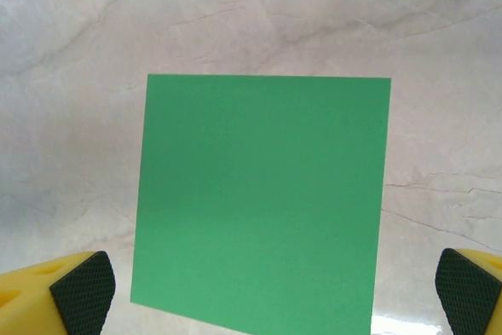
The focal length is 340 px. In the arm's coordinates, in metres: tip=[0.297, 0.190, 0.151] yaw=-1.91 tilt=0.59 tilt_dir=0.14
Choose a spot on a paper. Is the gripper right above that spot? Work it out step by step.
Paper: pixel (260, 199)
Going straight down, the gripper lands at: (334, 203)
Gap right in the picture ≈ -0.053 m
Gap up in the picture ≈ 0.001 m
Picture right, in the arm's axes = (cos(yaw), sin(yaw)) = (cos(-1.91), sin(-1.91)) = (-0.333, -0.943)
Picture up, in the arm's axes = (-sin(yaw), cos(yaw)) = (0.943, -0.333)
Move = gap right × picture right + gap up × picture up = -0.053 × (-0.333, -0.943) + 0.001 × (0.943, -0.333) = (0.019, 0.050) m
Target = tip + move = (0.297, 0.190) + (0.019, 0.050) = (0.316, 0.240) m
Distance to move = √(0.019² + 0.050²) = 0.053 m
Lined up (within 0.02 m)? 0.053 ≥ 0.02, so no
